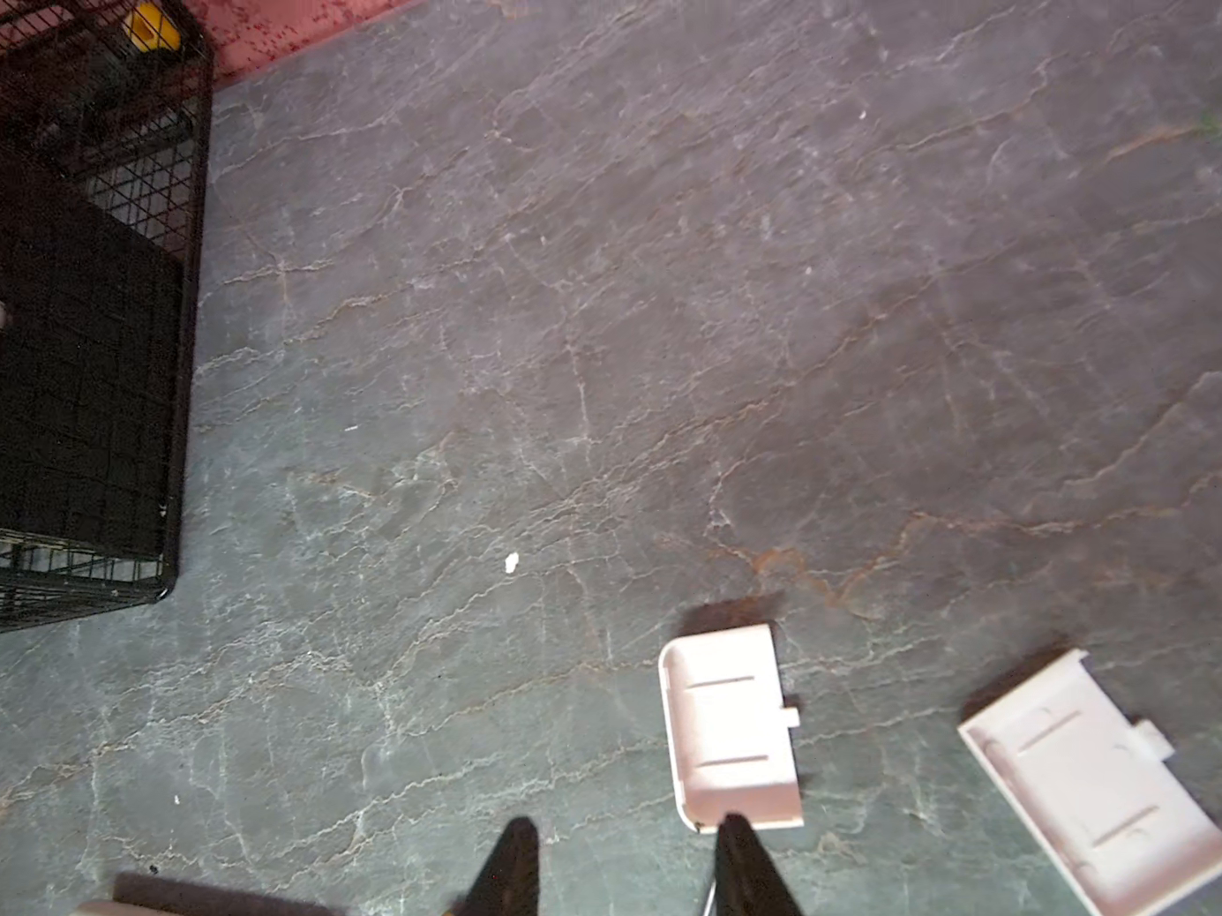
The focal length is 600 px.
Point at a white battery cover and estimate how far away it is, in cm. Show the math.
Location: (735, 723)
Edge pixels: (667, 738), (800, 722)
Apparent size = √((800 − 667)² + (738 − 722)²) = 134 px
Physical size ≈ 4.2 cm
Distance = focal length × physical size ÷ apparent size = 600 × 4.2 ÷ 134 = 18.8 cm
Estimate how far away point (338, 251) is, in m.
0.28
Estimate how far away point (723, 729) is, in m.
0.19
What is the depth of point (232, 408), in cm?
28.3
